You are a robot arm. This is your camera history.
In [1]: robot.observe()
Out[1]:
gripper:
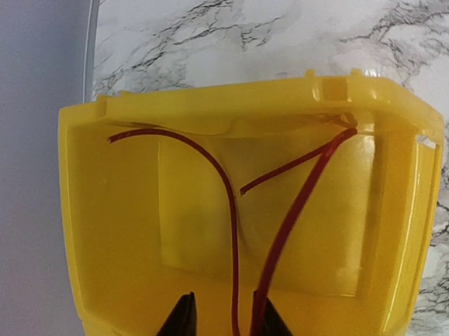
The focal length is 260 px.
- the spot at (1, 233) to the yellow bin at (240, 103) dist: 24.7 centimetres
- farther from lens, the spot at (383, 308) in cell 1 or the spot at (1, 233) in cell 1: The spot at (1, 233) in cell 1
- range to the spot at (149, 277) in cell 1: 16.4 centimetres
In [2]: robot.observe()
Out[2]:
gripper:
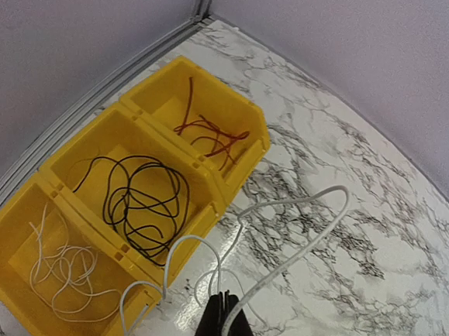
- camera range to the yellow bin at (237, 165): 33.1 centimetres
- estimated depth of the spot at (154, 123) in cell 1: 9.8 centimetres
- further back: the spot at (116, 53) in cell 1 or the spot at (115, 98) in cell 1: The spot at (116, 53) in cell 1
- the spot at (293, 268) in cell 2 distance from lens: 33.8 centimetres
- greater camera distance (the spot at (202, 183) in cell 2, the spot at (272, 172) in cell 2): The spot at (272, 172) in cell 2
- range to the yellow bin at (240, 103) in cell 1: 8.0 centimetres
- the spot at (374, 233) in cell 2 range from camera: 40.6 centimetres
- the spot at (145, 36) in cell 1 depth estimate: 18.1 centimetres
